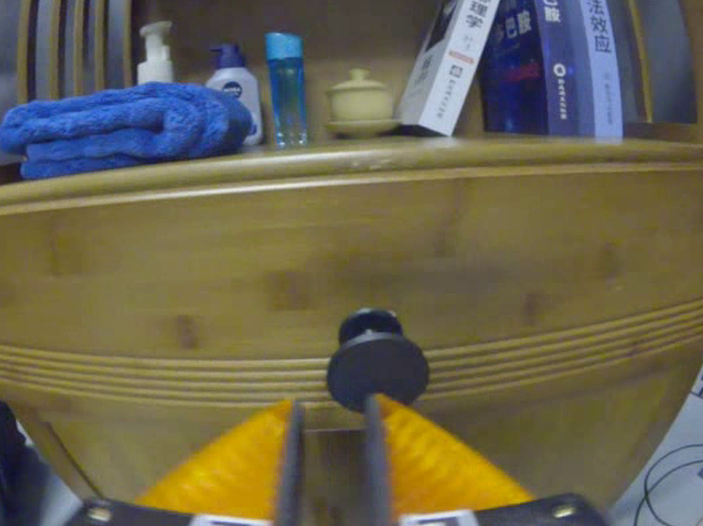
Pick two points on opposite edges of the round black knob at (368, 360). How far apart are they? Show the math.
True span ~ 3.5 cm
Endpoints: (327, 368), (421, 351)
Span in the image = sqrt((421 - 327)**2 + (368 - 351)**2) = 96 px
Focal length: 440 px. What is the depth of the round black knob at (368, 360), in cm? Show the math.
Distance = focal length * true span / span in the image = 440 * 3.5 / 96 = 16.0 cm
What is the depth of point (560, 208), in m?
0.204
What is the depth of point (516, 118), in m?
0.431
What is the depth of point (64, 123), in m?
0.245
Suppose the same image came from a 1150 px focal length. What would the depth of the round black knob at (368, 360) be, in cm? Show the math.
Distance = focal length * true span / span in the image = 1150 * 3.5 / 96 = 41.9 cm
